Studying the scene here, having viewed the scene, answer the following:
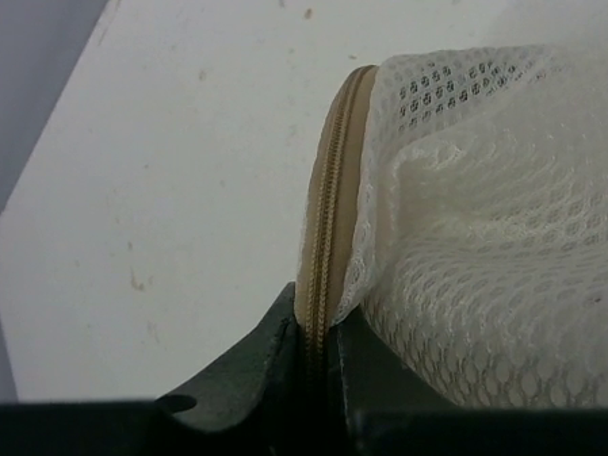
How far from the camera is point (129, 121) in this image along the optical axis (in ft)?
1.514

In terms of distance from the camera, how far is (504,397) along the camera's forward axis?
123 mm

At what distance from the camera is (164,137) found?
422 millimetres

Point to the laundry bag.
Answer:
[566,279]

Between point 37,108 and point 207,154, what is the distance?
0.334m

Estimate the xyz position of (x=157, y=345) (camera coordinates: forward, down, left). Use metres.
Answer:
(0.435, 0.093, 0.115)

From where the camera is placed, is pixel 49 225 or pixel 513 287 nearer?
pixel 513 287

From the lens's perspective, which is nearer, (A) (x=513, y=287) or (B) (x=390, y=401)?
(B) (x=390, y=401)

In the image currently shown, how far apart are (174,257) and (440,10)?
0.268 metres

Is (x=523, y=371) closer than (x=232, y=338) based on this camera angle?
Yes

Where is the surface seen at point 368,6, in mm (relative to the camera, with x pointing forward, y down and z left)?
(279, -121, -35)

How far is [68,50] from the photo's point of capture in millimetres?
560

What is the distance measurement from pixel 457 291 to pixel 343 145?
0.047 m

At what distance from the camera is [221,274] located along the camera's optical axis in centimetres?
37.5

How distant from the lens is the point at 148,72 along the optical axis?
43.9 cm

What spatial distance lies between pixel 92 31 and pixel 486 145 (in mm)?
492

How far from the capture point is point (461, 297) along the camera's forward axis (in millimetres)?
130

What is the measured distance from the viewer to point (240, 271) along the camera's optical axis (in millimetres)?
360
